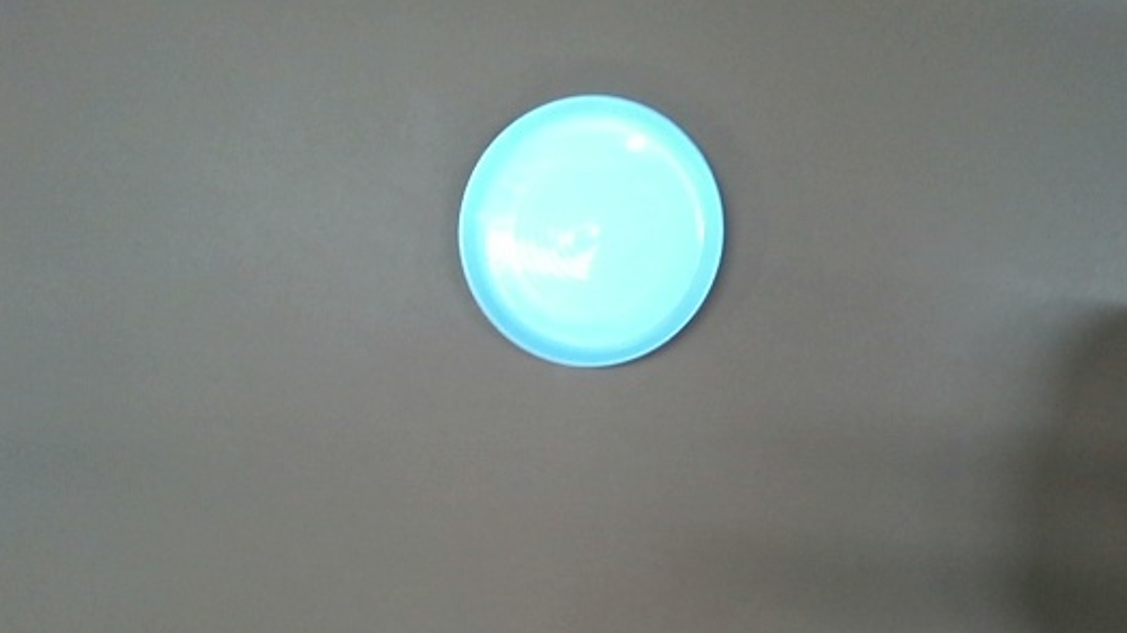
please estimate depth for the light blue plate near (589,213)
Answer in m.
0.590m

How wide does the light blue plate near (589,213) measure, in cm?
18.5cm

